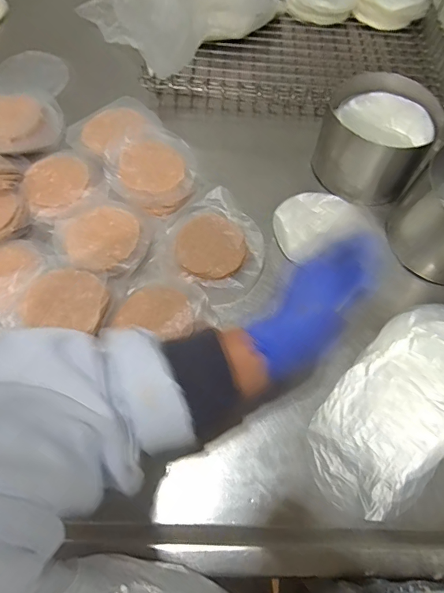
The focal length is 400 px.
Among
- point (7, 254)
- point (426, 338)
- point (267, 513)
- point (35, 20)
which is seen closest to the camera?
point (267, 513)

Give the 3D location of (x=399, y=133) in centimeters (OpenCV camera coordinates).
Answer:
(23.6, -21.4, 53.0)

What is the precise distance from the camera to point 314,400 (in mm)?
445

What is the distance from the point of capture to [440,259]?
1.630 ft

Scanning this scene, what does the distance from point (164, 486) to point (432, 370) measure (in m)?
0.314

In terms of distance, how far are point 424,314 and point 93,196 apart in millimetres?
440

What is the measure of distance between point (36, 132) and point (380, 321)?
548 millimetres

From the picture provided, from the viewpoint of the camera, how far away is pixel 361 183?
0.557 m

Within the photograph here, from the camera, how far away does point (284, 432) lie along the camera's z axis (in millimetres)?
433

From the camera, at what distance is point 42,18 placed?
777 millimetres

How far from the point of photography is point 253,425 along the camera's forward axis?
43.6 cm

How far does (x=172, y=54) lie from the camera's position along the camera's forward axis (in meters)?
0.574

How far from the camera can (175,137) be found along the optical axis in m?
0.581

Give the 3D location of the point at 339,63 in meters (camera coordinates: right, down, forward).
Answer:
(0.211, -0.415, 0.721)

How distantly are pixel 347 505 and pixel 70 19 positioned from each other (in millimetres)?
917

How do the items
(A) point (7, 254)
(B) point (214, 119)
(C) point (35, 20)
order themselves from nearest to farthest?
(A) point (7, 254) < (B) point (214, 119) < (C) point (35, 20)

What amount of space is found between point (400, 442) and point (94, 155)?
1.715 ft

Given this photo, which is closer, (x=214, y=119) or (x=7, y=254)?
(x=7, y=254)

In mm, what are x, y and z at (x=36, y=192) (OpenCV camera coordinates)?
(-243, -136, 541)

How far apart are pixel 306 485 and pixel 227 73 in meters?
0.652

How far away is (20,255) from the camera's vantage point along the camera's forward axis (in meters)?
0.491

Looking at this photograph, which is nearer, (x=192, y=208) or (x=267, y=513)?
(x=267, y=513)

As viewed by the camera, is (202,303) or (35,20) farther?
(35,20)
